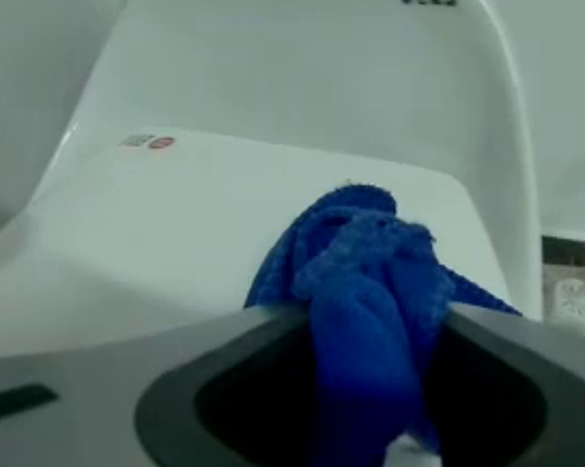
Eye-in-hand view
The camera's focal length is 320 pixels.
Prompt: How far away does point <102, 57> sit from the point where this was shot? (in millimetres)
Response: 277 mm.

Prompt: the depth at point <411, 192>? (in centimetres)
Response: 20.7 cm.

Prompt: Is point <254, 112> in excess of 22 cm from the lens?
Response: Yes.

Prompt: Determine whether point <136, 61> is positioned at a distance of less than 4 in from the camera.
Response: No.

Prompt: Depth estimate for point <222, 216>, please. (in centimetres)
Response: 21.2 cm.

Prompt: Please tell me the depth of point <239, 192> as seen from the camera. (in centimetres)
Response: 22.3 cm.

